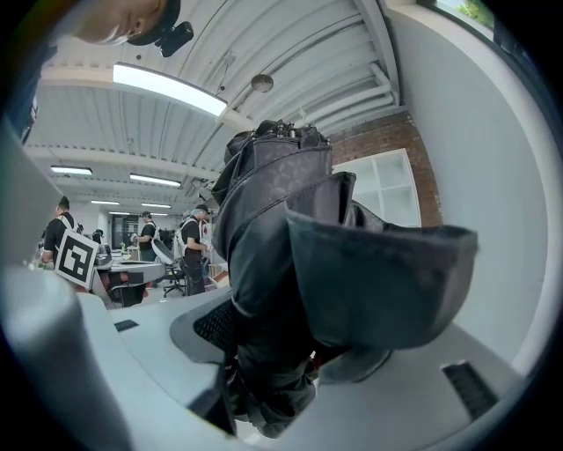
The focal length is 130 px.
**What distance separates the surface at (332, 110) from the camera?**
~109 cm.

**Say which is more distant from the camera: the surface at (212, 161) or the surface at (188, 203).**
The surface at (188, 203).

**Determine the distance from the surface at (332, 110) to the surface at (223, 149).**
~203 cm.

